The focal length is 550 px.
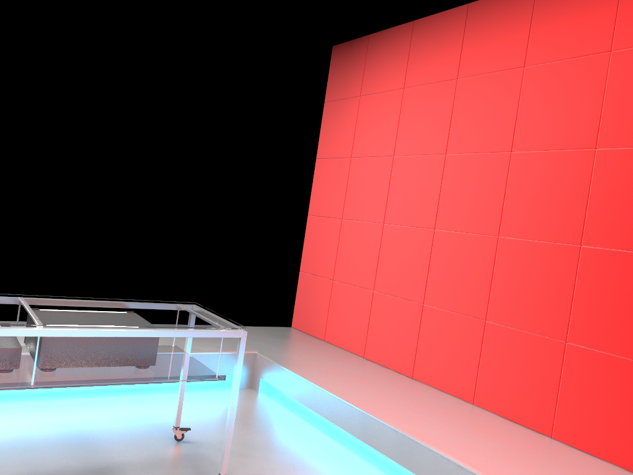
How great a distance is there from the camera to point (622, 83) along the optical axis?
8.95 ft

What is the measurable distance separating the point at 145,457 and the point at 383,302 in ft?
6.53

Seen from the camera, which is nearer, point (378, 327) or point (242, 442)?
point (242, 442)

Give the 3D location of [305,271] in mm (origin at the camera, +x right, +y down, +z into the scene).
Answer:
(-100, 293, 4771)

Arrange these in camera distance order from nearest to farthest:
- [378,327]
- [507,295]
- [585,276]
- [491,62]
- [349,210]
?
[585,276] < [507,295] < [491,62] < [378,327] < [349,210]

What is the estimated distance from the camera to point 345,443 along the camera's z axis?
300 centimetres

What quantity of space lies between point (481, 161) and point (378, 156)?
973 mm

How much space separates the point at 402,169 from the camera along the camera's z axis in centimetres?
393

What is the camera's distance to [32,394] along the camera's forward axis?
3035 millimetres

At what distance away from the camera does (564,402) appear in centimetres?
278

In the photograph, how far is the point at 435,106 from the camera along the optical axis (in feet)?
12.3

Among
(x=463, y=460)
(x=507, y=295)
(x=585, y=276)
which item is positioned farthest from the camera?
(x=507, y=295)

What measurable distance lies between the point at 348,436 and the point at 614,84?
2.34m

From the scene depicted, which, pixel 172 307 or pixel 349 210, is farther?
pixel 349 210

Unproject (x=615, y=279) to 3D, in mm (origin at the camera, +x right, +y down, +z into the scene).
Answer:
(1444, 205, 2648)

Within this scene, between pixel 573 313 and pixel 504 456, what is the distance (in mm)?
832

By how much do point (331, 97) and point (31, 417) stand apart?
10.8 feet

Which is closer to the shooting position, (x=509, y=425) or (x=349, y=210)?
(x=509, y=425)

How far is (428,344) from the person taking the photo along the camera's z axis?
3.55 meters

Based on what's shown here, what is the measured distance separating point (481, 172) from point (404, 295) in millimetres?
984

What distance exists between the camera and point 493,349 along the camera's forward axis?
3155 millimetres

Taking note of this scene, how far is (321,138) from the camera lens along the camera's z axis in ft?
15.8

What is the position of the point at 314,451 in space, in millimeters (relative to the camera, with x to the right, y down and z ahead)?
(-8, 1105, 2835)
